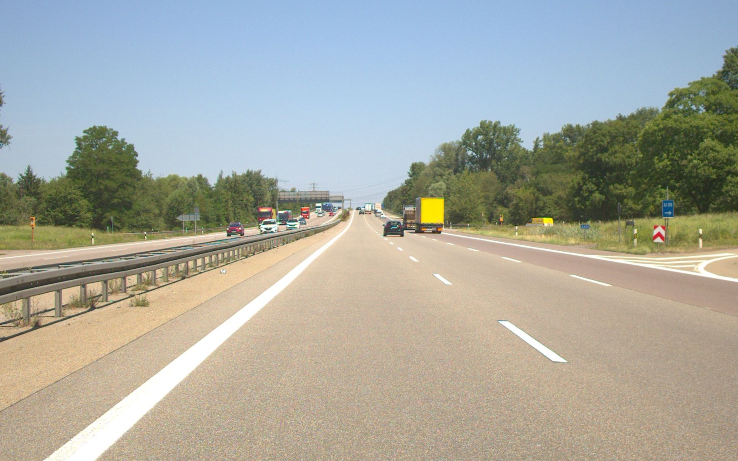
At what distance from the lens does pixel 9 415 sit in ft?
35.4

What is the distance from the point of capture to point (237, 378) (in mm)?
13472

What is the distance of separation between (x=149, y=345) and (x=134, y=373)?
9.73 ft

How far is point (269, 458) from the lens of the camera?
896cm

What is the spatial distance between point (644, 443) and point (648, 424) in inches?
35.2

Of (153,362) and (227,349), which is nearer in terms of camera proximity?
(153,362)

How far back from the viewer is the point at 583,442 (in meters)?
9.69

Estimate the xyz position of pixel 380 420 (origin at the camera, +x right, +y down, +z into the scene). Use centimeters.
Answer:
(9, 145, 1071)

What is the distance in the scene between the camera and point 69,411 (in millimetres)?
11036

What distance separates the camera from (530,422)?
10.6 meters

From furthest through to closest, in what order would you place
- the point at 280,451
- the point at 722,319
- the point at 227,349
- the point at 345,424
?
the point at 722,319, the point at 227,349, the point at 345,424, the point at 280,451

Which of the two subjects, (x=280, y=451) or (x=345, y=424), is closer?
(x=280, y=451)

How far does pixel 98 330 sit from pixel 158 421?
28.9 feet

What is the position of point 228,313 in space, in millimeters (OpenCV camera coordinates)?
(-2240, 1319, 22168)

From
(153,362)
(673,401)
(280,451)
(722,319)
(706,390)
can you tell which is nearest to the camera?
(280,451)

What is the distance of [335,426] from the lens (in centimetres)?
1035

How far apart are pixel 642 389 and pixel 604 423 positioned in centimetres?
236

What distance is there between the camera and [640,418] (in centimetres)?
1086

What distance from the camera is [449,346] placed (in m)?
16.9

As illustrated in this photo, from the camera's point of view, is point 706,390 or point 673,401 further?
point 706,390

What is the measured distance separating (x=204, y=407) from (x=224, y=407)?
20 cm

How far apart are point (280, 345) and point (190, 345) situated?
109 centimetres

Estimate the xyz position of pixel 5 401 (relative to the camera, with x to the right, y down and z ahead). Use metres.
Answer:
(-3.04, 1.43, 11.64)
